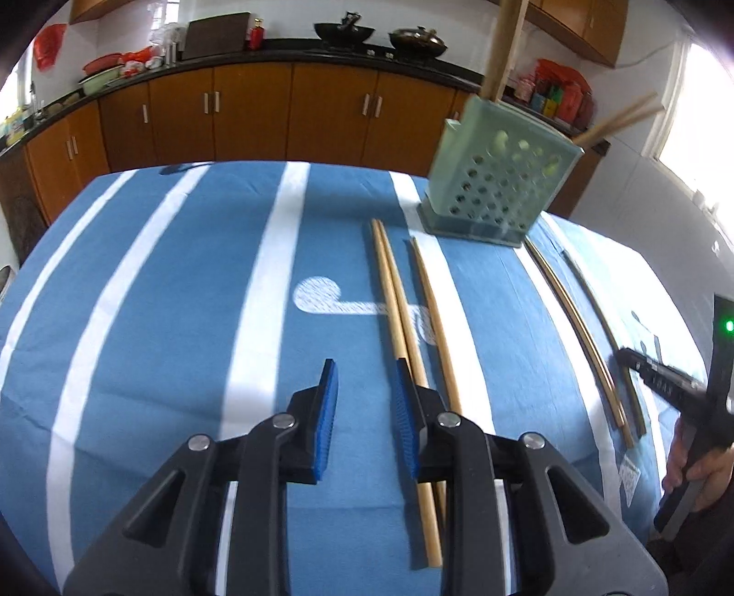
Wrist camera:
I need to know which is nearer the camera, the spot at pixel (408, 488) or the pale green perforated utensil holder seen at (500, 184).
Looks like the spot at pixel (408, 488).
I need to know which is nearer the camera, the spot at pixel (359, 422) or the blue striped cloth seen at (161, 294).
Looks like the spot at pixel (359, 422).
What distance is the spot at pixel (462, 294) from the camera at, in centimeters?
It's roughly 22.3 cm from the lens.
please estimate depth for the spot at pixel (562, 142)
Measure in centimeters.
It's 18.0 cm away.
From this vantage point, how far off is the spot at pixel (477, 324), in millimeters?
The camera is 205 mm from the spot at pixel (477, 324).
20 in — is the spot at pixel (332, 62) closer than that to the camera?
no
